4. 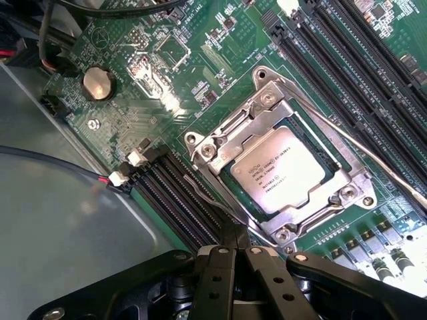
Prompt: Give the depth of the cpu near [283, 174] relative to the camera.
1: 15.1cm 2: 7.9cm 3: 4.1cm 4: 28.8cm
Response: 1

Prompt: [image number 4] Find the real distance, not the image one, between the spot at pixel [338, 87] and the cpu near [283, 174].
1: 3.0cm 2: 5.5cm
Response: 2

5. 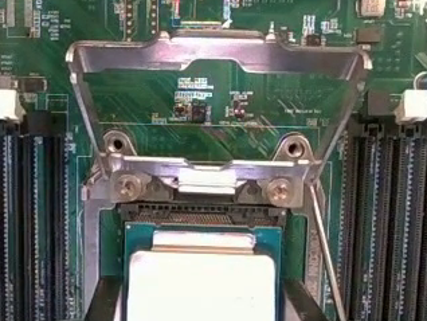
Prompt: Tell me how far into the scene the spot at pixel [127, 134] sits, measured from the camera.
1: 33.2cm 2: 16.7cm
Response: 2

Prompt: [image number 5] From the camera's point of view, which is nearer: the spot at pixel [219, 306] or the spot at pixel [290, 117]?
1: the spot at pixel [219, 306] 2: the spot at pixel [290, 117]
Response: 1

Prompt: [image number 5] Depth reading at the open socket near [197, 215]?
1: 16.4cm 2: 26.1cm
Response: 1

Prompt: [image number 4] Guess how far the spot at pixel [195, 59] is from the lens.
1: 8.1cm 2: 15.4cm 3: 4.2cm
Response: 2

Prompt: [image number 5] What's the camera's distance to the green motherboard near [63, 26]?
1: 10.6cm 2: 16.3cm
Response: 2

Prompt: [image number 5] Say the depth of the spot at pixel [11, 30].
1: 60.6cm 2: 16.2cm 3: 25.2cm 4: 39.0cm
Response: 2

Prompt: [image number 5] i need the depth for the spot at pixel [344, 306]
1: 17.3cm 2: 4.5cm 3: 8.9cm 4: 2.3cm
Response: 1

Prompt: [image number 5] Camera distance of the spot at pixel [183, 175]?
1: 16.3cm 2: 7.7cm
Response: 1

